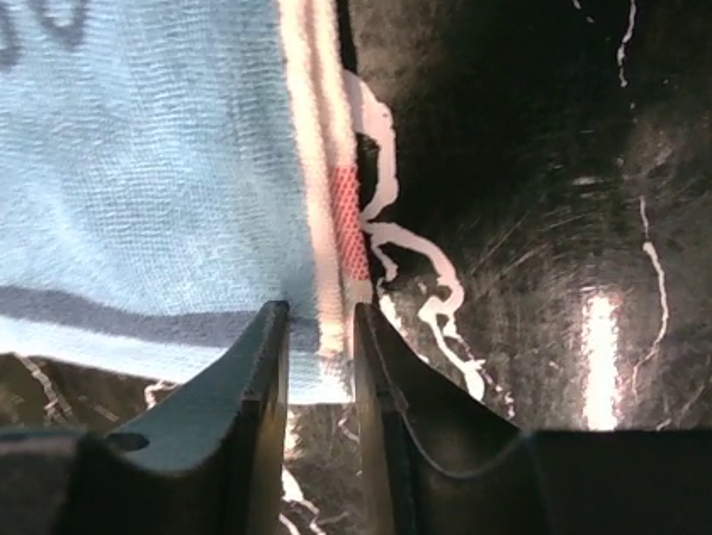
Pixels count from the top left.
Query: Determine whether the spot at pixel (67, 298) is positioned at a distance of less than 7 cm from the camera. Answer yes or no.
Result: no
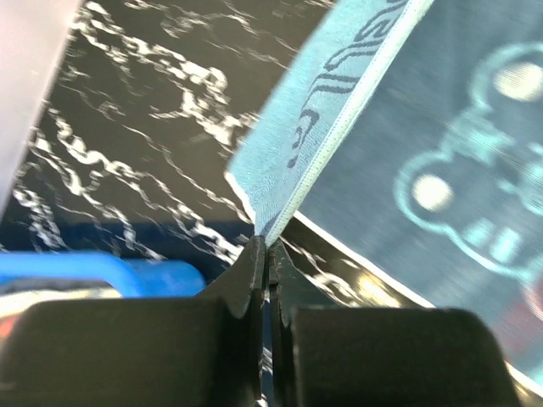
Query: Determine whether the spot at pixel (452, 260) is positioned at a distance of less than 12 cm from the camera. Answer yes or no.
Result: no
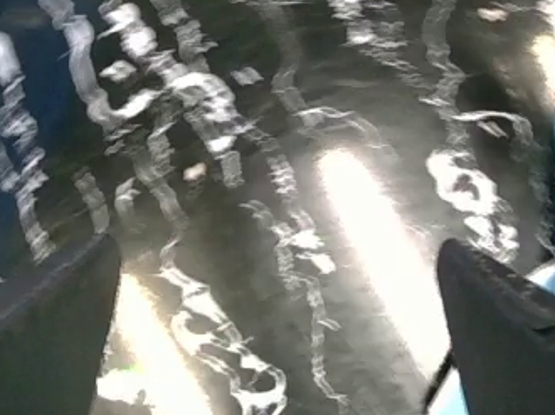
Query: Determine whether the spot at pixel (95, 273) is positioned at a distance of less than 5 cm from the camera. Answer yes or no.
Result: no
